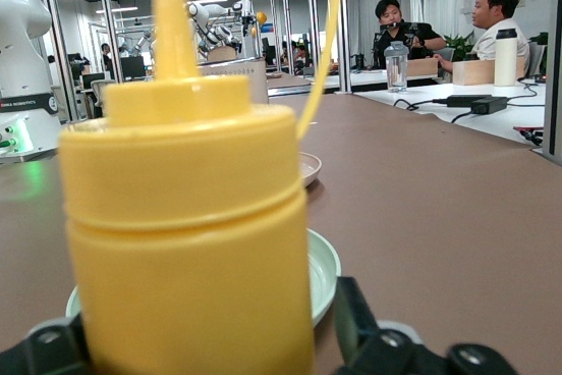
Find how much the yellow squeeze bottle @ (188, 205) is above or below the end effector axis, per the wrist camera. Give it in inches. Positive means down.
-2.2
